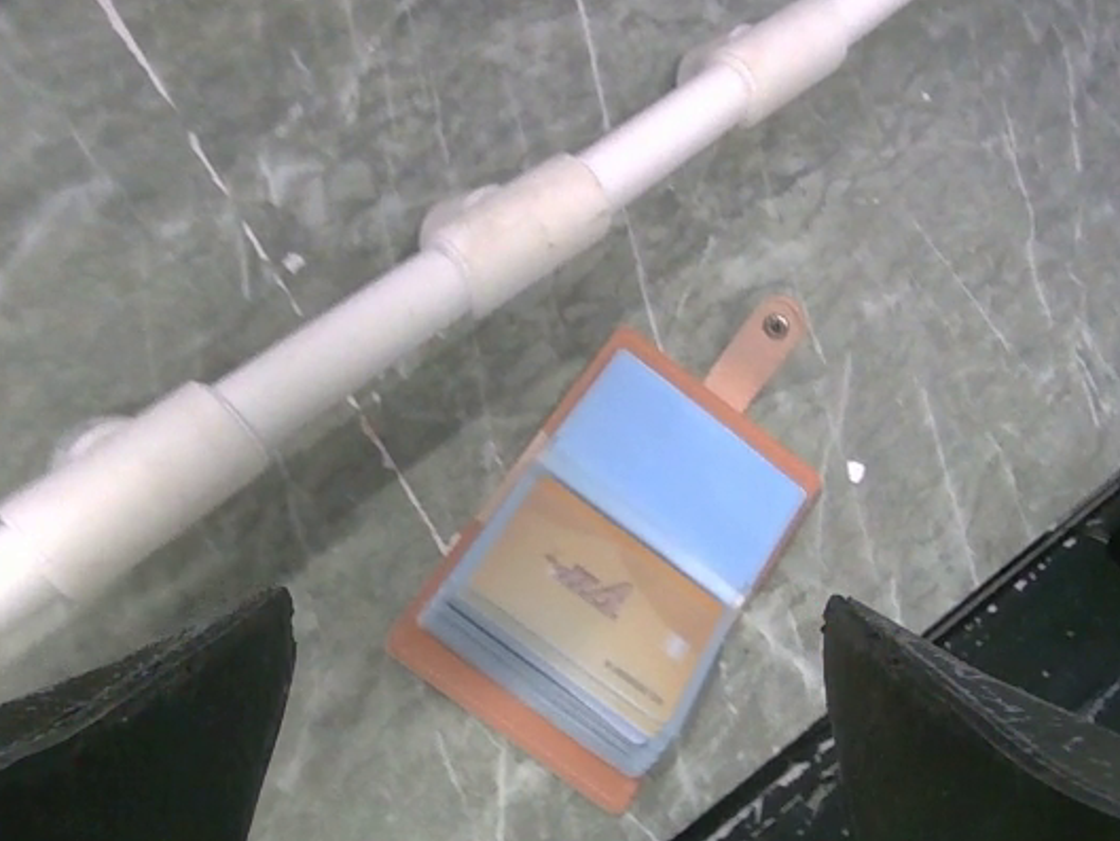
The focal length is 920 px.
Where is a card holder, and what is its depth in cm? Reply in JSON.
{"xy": [534, 681], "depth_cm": 31.0}
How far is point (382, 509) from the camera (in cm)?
32.9
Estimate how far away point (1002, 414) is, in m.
0.430
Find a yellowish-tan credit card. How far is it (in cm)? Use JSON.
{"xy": [595, 598], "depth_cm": 32.5}
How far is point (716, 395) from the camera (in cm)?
37.3
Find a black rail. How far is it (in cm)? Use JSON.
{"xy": [1053, 625], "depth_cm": 40.6}
